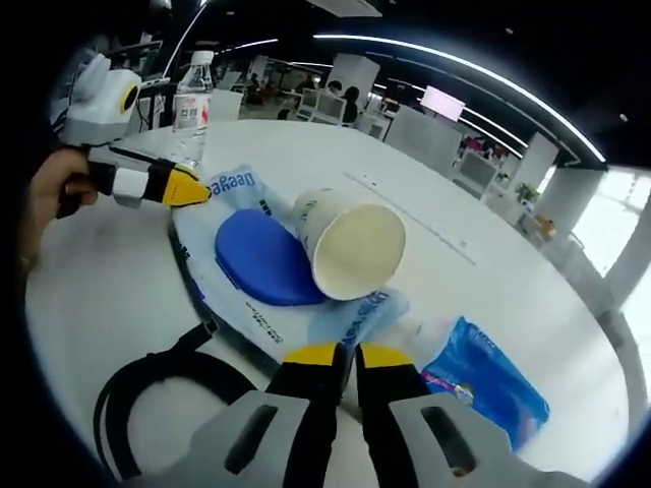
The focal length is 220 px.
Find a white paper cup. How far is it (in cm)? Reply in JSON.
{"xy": [353, 239], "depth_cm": 13.1}
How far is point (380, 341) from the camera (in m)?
0.154
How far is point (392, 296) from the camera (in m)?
0.165
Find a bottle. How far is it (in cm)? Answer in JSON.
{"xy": [181, 136], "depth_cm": 20.1}
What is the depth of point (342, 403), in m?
0.109
